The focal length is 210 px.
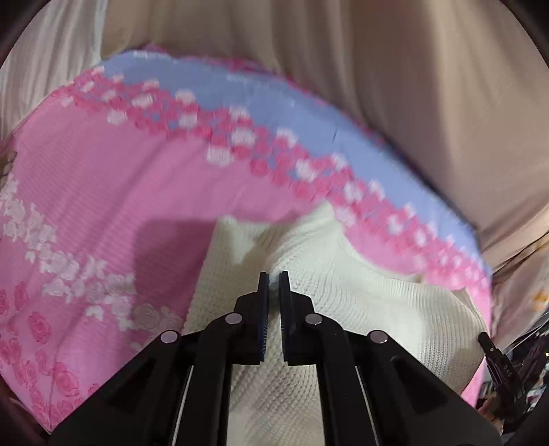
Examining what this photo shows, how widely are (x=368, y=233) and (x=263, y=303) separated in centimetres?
25.7

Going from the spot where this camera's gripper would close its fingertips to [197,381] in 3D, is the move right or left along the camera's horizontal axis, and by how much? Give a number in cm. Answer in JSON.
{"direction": "left", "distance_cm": 2.2}

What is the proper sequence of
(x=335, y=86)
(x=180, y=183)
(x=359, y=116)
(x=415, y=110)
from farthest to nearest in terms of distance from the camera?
(x=359, y=116)
(x=335, y=86)
(x=415, y=110)
(x=180, y=183)

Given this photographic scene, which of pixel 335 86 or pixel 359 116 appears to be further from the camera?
pixel 359 116

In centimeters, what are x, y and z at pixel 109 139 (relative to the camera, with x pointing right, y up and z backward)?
(-22.9, 11.8, -21.0)

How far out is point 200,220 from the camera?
0.21 m

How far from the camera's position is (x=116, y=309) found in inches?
5.62

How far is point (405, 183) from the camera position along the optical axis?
422mm

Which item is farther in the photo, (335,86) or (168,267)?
(335,86)

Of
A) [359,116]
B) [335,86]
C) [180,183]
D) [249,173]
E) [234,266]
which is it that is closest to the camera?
[234,266]

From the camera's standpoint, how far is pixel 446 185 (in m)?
0.46

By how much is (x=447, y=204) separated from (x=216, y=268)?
67.4 cm

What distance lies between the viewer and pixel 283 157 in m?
0.30

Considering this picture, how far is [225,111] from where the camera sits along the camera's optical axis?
30.7 cm

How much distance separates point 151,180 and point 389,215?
1.230 ft

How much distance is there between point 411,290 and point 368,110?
0.44 meters

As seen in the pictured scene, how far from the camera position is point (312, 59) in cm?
38.1

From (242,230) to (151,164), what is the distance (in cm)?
14.5

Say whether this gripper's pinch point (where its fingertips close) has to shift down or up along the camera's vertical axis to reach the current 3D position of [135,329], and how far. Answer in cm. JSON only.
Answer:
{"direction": "down", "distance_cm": 6.1}

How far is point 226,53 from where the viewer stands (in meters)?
0.41

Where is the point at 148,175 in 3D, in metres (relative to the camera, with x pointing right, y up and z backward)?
(-0.147, 0.056, -0.211)

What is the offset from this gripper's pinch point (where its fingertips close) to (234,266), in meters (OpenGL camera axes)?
(-0.032, -0.001, -0.040)

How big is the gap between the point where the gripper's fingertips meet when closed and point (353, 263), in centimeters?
12.1

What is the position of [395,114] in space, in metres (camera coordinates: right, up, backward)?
(0.290, 0.262, -0.397)

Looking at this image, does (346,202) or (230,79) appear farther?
(230,79)

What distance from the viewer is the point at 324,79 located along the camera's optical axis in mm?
421

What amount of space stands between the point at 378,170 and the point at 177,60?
523 mm
